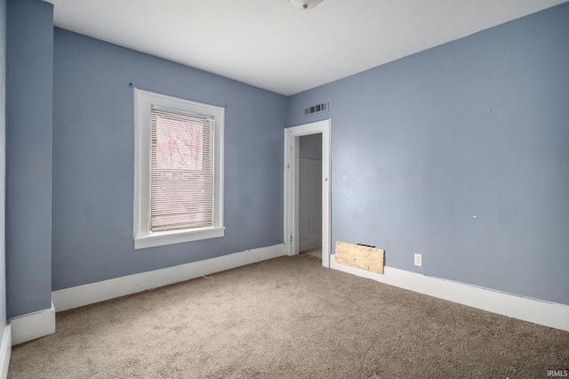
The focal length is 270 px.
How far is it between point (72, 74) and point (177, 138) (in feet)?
3.84

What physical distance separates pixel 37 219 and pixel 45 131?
2.37ft

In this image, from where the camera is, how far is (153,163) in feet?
10.7

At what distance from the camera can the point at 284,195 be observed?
15.6 ft

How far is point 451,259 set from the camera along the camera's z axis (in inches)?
115

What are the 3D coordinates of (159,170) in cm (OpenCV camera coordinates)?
(-150, -23, 329)

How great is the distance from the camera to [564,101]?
2.31 metres

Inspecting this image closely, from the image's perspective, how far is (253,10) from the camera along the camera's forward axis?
2393mm

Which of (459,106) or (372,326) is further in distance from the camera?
(459,106)

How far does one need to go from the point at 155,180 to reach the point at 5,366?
197 centimetres

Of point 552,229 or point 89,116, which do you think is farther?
point 89,116

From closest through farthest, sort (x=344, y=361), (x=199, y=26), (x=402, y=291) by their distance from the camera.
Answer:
(x=344, y=361), (x=199, y=26), (x=402, y=291)

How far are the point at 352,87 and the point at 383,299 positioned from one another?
275cm

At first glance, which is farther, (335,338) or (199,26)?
(199,26)

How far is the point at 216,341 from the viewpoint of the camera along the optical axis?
214 centimetres

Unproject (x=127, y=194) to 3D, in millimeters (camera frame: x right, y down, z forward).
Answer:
(-1754, 55, 3068)

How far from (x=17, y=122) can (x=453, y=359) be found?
369cm

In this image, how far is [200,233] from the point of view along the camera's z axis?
3658mm

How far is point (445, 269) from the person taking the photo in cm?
296

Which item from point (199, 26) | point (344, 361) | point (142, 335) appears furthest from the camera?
point (199, 26)

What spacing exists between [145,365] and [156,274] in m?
1.54

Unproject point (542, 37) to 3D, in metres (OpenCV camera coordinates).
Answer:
(2.27, -1.33, 2.41)

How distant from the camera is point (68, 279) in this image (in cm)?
272
